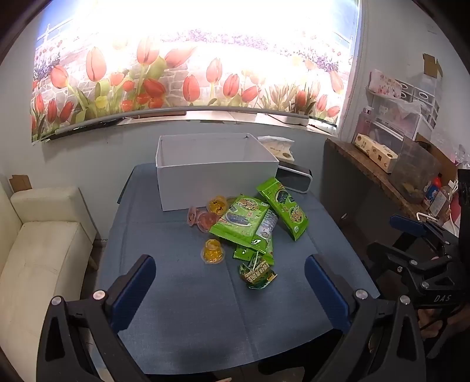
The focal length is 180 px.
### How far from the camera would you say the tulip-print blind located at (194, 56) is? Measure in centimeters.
44.4 centimeters

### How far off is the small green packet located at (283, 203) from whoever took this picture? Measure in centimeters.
40.7 centimeters

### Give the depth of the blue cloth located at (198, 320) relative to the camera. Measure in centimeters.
23.5 centimeters

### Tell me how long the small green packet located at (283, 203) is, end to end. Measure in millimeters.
149 millimeters

